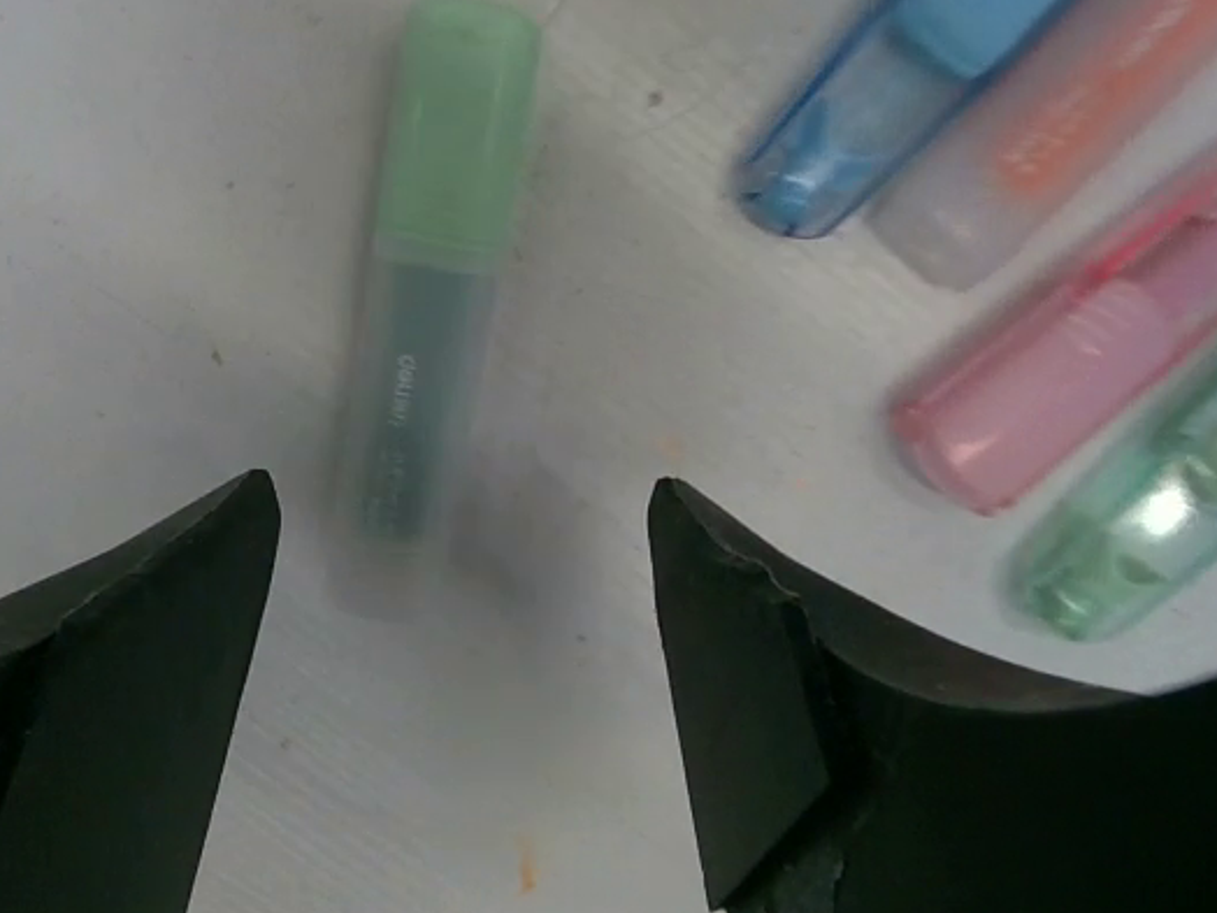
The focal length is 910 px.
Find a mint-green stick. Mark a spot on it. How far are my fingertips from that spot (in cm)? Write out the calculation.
Where the fingertips would meet: at (461, 501), depth ≈ 14.9 cm
Mint-green stick: at (430, 351), depth ≈ 16.9 cm
Forward = object depth - fingertip depth = 16.9 - 14.9 = 2.0 cm
Right of the fingertips ≈ -0.7 cm
Down from the fingertips ≈ -2.5 cm
Distance = √(forward² + right² + down²) = √(2.0² + (-0.7)² + (-2.5)²) = 3.3 cm
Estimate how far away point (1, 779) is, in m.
0.069
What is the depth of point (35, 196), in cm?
17.8
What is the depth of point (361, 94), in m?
0.170
